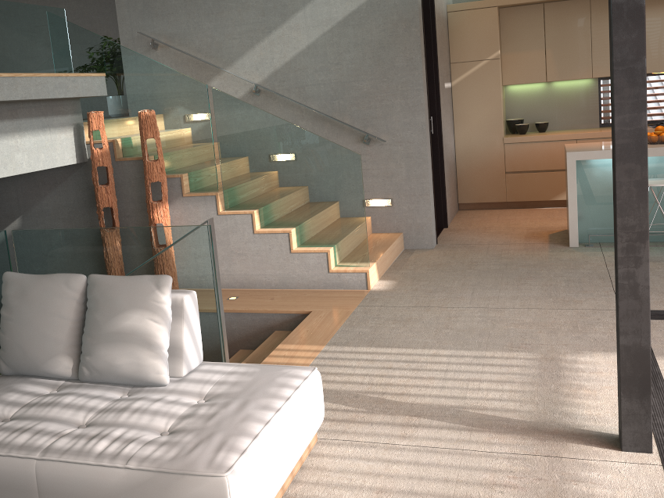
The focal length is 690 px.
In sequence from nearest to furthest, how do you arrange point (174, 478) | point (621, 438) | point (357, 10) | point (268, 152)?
point (174, 478) < point (621, 438) < point (268, 152) < point (357, 10)

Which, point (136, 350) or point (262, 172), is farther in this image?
point (262, 172)

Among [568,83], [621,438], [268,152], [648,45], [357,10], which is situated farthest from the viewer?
[568,83]

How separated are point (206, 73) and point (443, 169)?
2805 mm

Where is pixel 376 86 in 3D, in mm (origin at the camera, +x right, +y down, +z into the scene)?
(440, -1605, 6727)

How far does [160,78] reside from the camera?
19.5ft

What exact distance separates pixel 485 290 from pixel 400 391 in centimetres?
189

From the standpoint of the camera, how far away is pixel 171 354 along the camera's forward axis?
3.28 m

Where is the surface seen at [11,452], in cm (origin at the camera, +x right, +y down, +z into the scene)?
(-121, 77, 266)

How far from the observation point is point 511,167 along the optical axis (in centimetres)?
853

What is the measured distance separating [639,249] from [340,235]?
3.18 m

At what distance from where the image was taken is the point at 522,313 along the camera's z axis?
4869mm

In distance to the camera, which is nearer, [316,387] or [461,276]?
[316,387]

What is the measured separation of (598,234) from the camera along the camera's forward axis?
21.3 ft

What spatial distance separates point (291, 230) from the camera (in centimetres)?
582

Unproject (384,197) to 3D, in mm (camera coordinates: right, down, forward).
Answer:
(530, -524, 6976)

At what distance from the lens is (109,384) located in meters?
3.24

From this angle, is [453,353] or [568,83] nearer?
[453,353]

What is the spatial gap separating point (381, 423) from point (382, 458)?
0.33 metres

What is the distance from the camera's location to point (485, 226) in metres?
7.79

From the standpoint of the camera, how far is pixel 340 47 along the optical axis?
6.74m

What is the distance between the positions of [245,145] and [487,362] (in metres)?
2.86

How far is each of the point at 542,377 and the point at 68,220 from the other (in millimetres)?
4578
